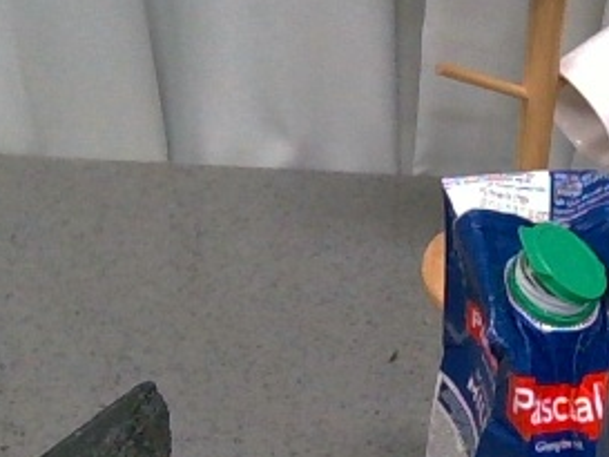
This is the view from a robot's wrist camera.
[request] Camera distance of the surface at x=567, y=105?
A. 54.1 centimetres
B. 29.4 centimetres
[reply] A
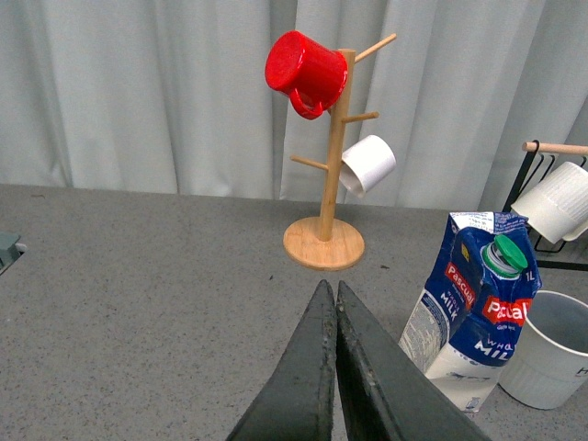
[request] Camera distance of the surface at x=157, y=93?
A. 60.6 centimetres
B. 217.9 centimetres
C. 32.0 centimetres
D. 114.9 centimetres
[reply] A
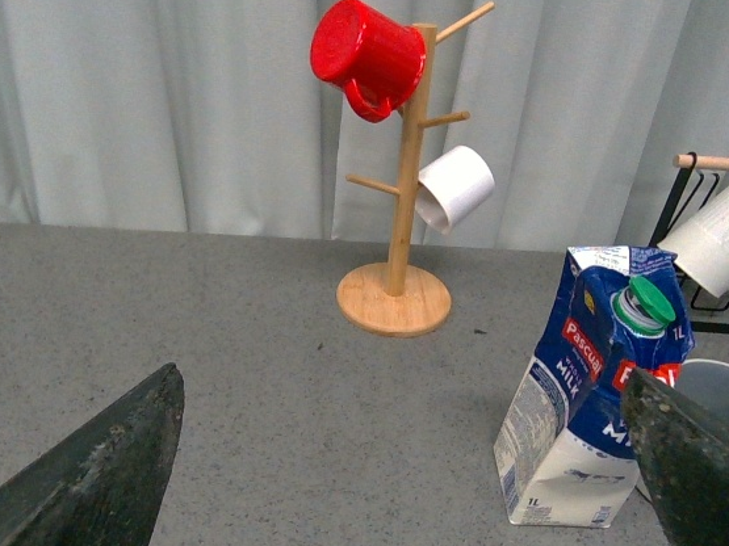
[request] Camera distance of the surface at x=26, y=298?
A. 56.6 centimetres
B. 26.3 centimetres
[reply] A
